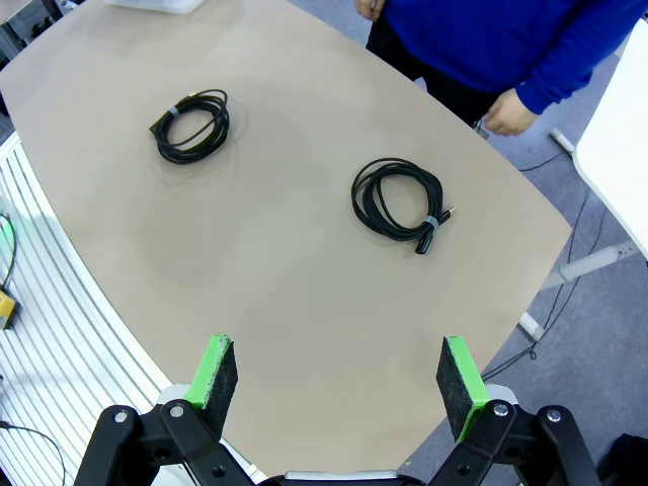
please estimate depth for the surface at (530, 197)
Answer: Roughly 21.1 inches.
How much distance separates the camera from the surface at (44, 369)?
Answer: Roughly 21.6 inches.
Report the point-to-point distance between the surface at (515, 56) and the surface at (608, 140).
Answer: Roughly 11.4 inches.
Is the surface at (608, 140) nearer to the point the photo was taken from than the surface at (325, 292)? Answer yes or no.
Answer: No.
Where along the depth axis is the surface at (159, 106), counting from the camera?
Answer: Roughly 21.7 inches.
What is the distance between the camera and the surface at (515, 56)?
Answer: Roughly 21.8 inches.
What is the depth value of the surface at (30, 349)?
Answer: Roughly 21.9 inches.
